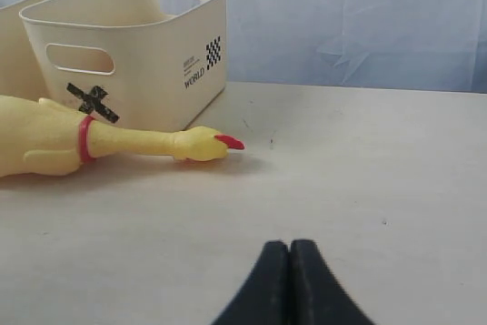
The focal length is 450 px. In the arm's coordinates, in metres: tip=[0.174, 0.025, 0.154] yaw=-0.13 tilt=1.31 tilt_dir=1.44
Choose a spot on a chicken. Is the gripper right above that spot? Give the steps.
Chicken: pixel (47, 137)
Where the gripper would land: below the picture
Gap right in the picture ≈ -0.235 m
Gap up in the picture ≈ 0.297 m
Picture right, in the arm's axes = (cos(yaw), sin(yaw)) = (cos(-0.13), sin(-0.13)) = (0.992, -0.130)
Picture up, in the arm's axes = (-sin(yaw), cos(yaw)) = (0.130, 0.992)
Move = gap right * picture right + gap up * picture up = -0.235 * (0.992, -0.130) + 0.297 * (0.130, 0.992) = (-0.195, 0.325) m
Target = tip + move = (0.174, 0.025) + (-0.195, 0.325) = (-0.021, 0.350) m
Length of the move = sqrt((-0.195)^2 + 0.325^2) = 0.379 m
Lined up (within 0.02 m)? 0.379 >= 0.02, so no
